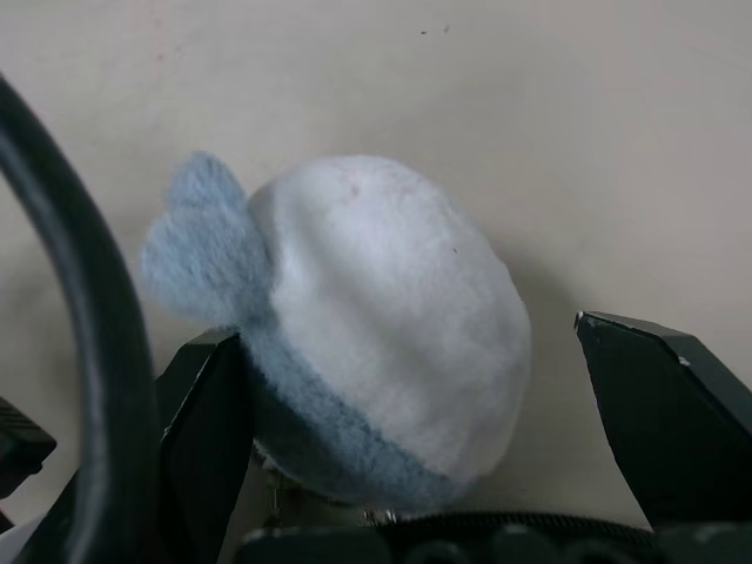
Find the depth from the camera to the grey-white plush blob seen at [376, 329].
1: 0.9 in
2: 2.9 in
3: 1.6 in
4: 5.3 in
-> 2
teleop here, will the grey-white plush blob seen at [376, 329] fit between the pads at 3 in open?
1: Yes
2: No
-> 1
